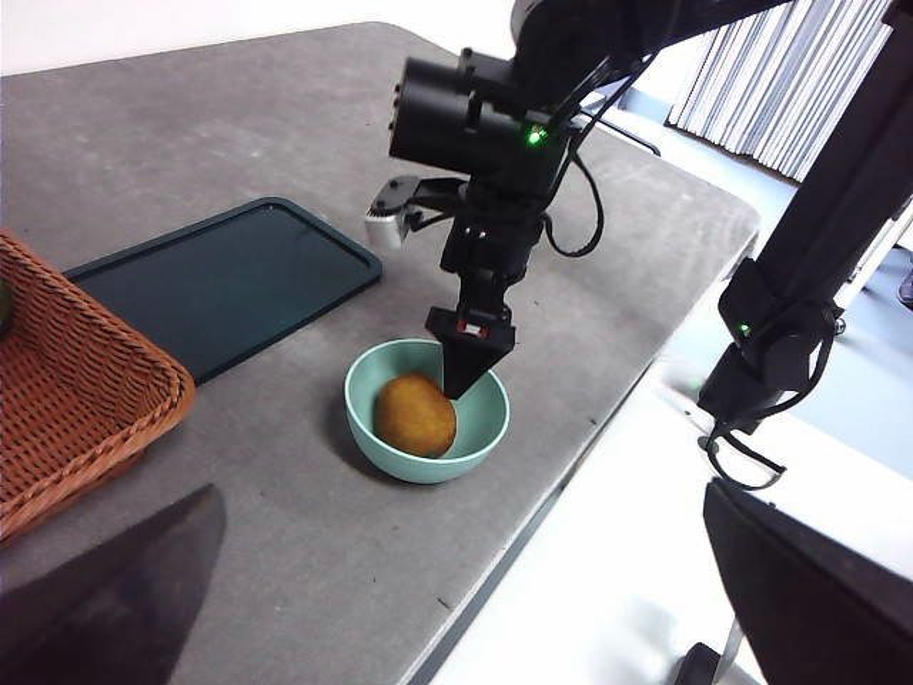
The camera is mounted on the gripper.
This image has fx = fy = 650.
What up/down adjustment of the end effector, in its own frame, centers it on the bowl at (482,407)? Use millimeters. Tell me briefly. Move 149 mm down.
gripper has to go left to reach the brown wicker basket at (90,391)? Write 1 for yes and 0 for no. 1
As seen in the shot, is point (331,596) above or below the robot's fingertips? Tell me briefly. In the shot, point (331,596) is below the robot's fingertips.
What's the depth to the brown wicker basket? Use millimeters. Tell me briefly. 447 mm.
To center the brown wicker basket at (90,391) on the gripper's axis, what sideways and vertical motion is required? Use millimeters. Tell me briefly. Go 260 mm left and 116 mm down.
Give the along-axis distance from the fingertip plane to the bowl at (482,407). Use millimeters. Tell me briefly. Close to 343 mm.
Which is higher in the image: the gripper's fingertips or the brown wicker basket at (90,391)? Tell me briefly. The brown wicker basket at (90,391) is higher in the image.
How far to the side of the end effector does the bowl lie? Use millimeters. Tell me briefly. Something like 11 mm right.
